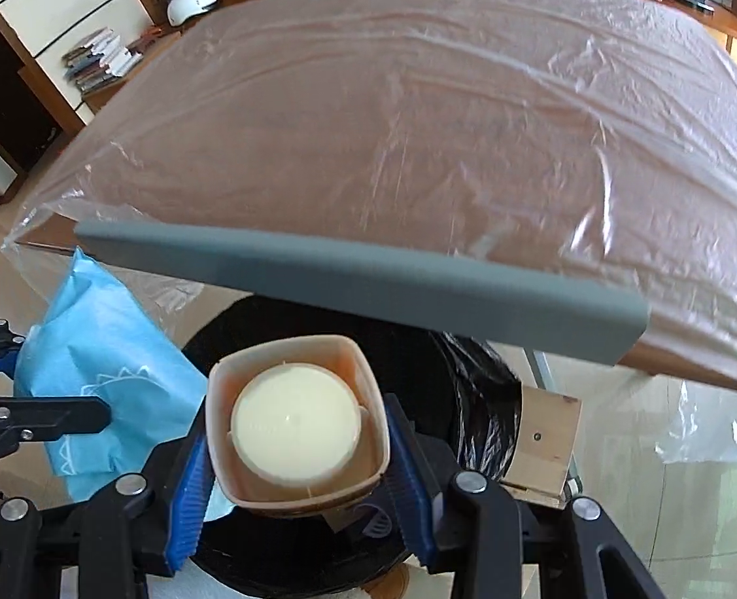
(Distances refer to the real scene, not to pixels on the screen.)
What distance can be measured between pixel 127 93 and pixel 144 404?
404 millimetres

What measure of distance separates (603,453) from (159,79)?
113.0 cm

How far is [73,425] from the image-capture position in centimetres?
12.7

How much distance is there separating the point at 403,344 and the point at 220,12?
0.546 metres

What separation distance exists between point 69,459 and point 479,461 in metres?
0.232

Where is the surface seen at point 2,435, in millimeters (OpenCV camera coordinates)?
(-135, 52, 98)

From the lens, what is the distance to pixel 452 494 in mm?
76

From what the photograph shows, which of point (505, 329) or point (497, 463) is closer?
point (505, 329)

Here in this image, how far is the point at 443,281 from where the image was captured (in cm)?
13.5

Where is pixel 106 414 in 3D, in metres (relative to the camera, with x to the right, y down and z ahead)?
(-0.107, 0.048, 0.137)

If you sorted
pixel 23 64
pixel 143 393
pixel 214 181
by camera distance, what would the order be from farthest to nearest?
pixel 23 64, pixel 214 181, pixel 143 393

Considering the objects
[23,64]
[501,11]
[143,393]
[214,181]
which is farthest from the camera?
[23,64]

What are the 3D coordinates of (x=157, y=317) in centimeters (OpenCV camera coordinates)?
(-29.6, 2.5, 51.5)

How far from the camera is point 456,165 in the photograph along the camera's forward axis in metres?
0.190

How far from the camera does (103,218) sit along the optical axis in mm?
222

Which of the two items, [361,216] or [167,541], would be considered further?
[361,216]

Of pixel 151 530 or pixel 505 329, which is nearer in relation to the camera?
pixel 151 530

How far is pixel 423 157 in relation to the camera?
0.649ft

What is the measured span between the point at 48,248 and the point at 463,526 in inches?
13.71

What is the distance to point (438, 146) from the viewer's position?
0.200 meters

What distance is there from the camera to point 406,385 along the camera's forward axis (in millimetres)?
280

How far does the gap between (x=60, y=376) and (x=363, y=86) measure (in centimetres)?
24.6

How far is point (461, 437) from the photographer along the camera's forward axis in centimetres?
23.7
